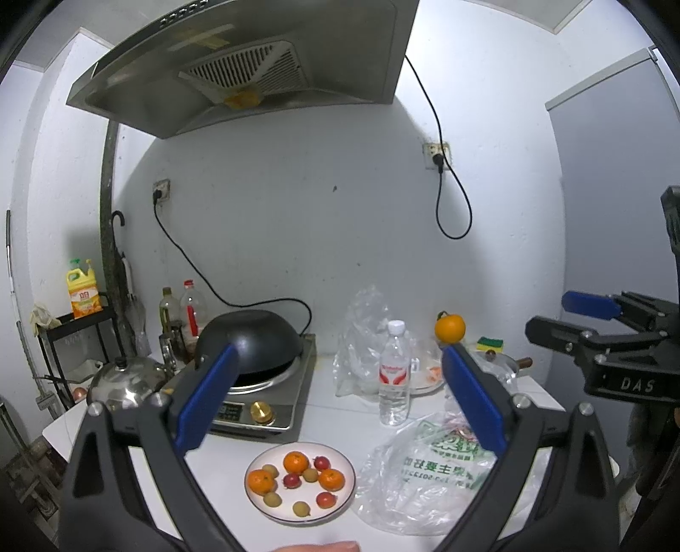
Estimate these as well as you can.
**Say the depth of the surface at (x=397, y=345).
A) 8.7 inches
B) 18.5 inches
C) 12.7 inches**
B)

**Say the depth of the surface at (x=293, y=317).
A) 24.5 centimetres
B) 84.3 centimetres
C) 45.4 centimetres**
B)

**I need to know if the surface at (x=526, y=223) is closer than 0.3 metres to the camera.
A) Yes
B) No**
B)

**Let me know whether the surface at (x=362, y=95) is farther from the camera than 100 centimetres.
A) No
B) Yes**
A)

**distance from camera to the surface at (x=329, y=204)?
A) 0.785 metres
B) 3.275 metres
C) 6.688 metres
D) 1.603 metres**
A)

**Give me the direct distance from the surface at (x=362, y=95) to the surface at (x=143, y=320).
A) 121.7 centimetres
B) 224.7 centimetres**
A)

